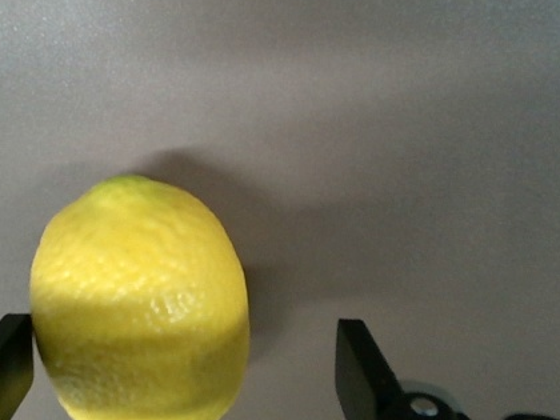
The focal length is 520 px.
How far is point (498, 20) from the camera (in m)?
0.16
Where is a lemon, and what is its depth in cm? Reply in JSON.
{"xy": [140, 302], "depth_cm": 13.2}
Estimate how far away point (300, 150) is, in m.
0.18
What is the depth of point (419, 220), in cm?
18.1
